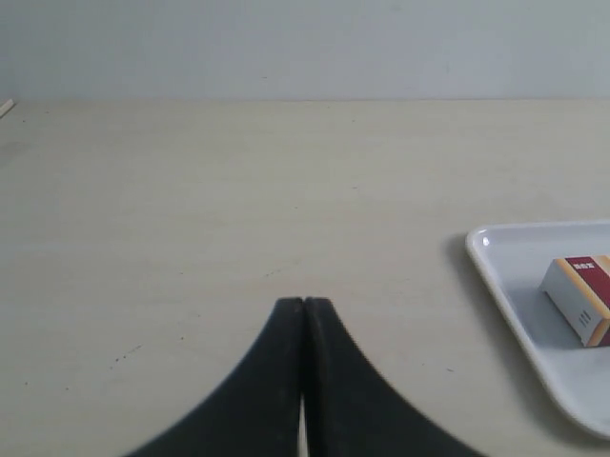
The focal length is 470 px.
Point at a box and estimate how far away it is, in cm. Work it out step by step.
Position in the image: (577, 281)
Edges: (575, 257), (575, 331)
Span in pixels = 331 - 257 = 74 px
Physical span ≈ 5.3 cm
Distance from the camera = focal length * physical span / span in pixels = 470 * 5.3 / 74 = 33.7 cm
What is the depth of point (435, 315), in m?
0.345
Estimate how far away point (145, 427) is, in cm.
27.3
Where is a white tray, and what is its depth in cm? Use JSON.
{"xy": [511, 256], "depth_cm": 39.9}
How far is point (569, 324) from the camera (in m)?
0.337
